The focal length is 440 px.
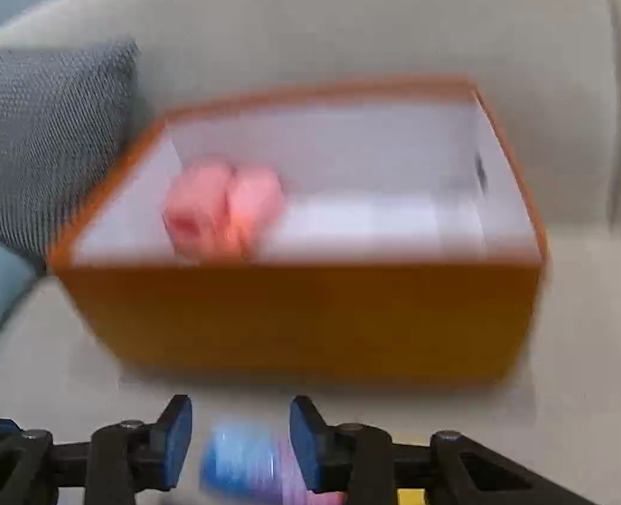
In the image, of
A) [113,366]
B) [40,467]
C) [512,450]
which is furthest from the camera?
[113,366]

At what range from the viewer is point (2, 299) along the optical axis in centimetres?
44.5

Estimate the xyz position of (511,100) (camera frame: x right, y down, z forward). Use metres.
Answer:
(0.200, -0.151, 0.398)

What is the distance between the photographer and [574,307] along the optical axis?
34.8 cm

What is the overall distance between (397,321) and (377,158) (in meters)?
0.215

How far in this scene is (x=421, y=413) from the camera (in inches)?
12.51

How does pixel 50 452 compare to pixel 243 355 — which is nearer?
pixel 50 452

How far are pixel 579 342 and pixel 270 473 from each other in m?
0.268

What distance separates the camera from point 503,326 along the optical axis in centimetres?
26.6

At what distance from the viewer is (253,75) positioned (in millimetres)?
447

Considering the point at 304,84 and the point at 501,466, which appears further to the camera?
the point at 304,84

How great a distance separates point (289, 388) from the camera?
34.6 cm

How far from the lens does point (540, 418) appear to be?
0.965 ft

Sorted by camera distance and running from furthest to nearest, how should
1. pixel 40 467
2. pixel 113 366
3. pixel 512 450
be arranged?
pixel 113 366 > pixel 512 450 > pixel 40 467

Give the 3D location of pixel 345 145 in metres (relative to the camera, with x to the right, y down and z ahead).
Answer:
(0.036, -0.106, 0.444)

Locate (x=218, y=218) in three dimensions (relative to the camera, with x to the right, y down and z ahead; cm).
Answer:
(-8.8, -3.3, 43.1)

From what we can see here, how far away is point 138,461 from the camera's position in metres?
0.082

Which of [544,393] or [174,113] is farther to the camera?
[174,113]

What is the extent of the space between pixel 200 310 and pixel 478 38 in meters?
0.353

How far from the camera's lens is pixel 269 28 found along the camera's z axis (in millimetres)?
423

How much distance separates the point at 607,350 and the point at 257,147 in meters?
0.382

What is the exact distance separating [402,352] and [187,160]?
1.025 ft

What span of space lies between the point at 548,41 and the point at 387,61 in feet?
0.544
